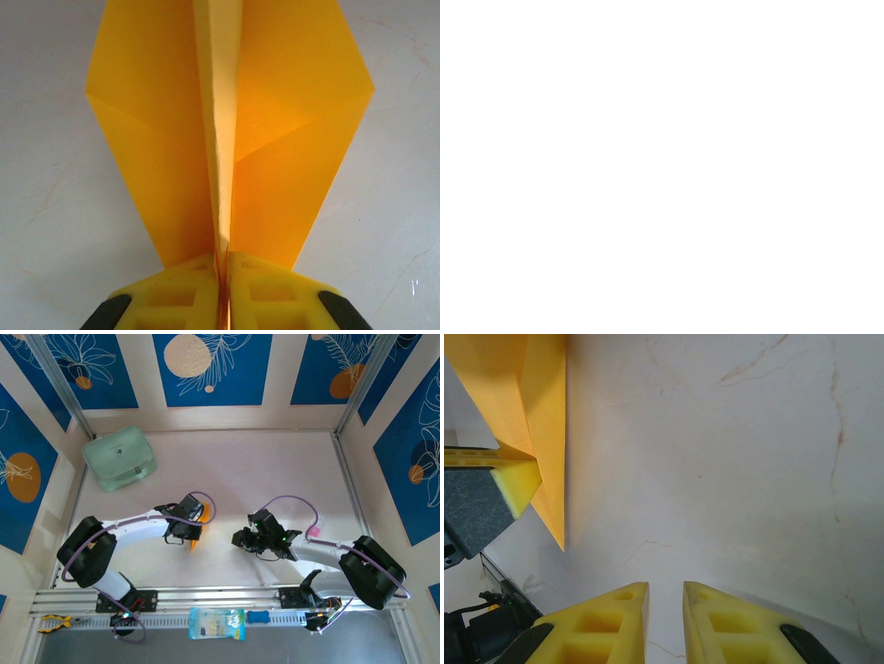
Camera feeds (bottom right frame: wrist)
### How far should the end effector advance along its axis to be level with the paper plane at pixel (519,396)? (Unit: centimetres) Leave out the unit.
9.2

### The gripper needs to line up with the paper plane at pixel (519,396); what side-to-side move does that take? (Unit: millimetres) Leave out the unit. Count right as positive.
-83

